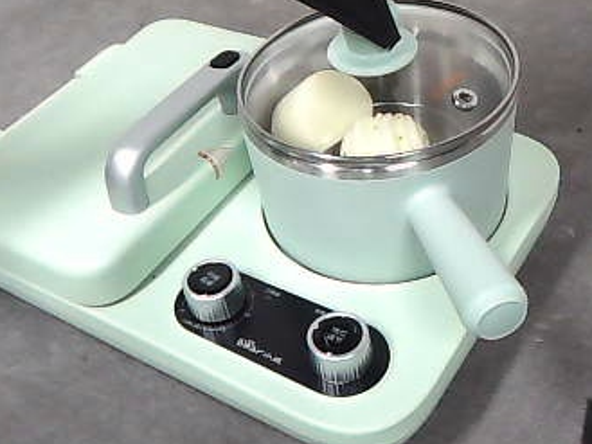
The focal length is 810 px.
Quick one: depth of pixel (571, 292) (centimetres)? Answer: 51.1 cm
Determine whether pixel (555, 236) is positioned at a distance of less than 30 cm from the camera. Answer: nope
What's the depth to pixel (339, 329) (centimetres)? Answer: 42.1 cm
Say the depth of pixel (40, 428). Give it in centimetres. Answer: 48.8 cm
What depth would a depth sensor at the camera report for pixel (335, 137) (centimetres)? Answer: 47.9 cm
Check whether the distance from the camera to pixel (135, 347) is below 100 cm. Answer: yep
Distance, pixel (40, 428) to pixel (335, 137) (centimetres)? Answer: 25.0 cm
